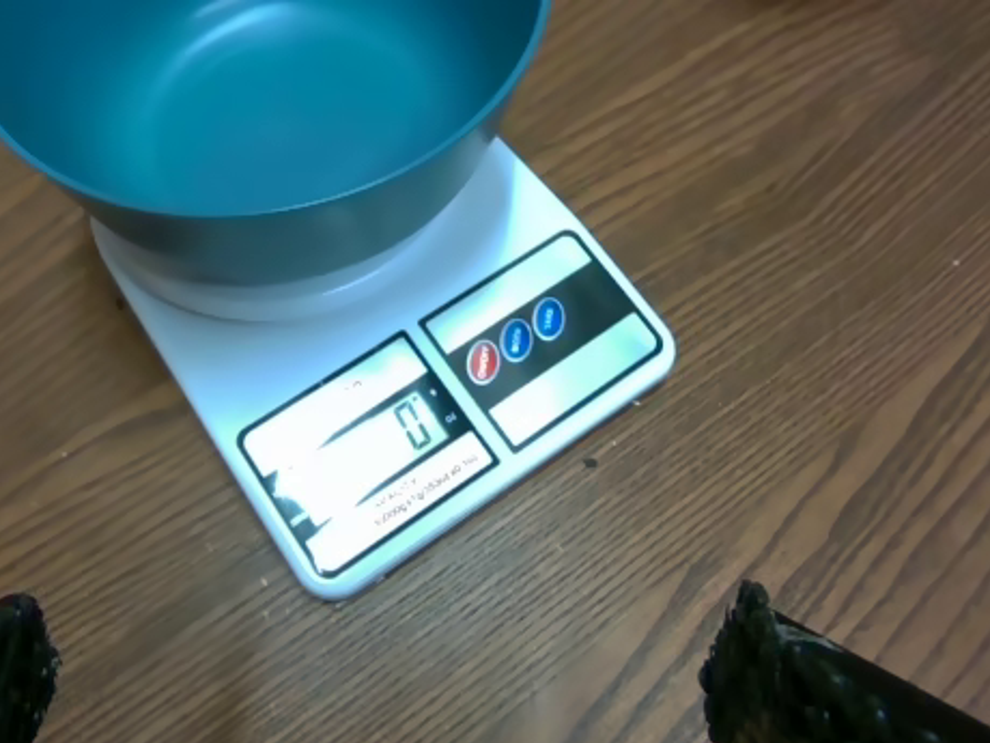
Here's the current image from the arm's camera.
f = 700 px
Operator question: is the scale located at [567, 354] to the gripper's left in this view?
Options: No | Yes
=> No
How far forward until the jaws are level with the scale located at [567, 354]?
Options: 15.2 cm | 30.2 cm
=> 15.2 cm
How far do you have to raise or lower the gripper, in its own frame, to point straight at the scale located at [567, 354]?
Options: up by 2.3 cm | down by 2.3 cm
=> down by 2.3 cm
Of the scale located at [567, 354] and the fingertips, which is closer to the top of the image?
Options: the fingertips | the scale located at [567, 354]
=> the scale located at [567, 354]
